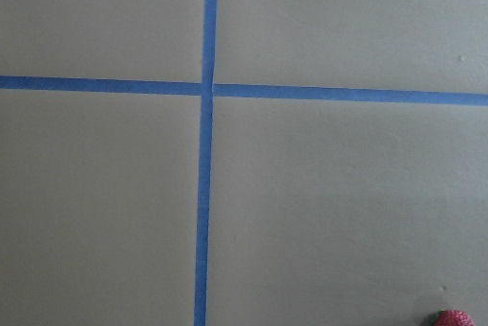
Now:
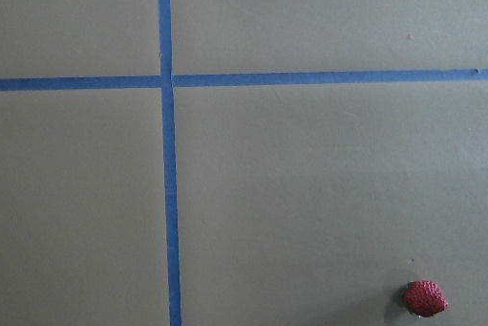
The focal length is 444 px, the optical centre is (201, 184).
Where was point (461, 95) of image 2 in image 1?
out of view
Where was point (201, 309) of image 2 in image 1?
[227, 325]
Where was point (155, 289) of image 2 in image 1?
[180, 302]
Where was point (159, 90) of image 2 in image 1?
[198, 98]
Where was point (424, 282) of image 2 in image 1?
[456, 312]
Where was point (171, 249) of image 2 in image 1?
[200, 262]
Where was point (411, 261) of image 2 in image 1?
[443, 289]
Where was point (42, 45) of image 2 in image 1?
[79, 43]
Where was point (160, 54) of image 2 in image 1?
[202, 61]
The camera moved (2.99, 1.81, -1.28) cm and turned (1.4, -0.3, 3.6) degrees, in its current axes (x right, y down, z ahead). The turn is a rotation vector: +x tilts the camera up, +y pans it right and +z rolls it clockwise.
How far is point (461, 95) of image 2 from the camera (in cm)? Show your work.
Same point in image 1: out of view, so can't triangulate
Depth by eye ≈ 37.5 cm
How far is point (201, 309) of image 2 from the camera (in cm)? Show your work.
Same point in image 1: (227, 325)
Lens distortion: small
With the camera's turn undone = (227, 325) rotated by (-1.4, 0.3, -3.6) degrees = (239, 335)
Parallax in x = 239 - 201 = 38 px
Pixels from centre = 239 - 201 = 38 px
Depth = (focal length · move right - pixels from centre · move ahead) / parallax = (444 · 2.99 - 38 · (-1.28)) / 38 = (1327.56 - (-48.64)) / 38 = 1376.2 / 38 = 36.2 cm
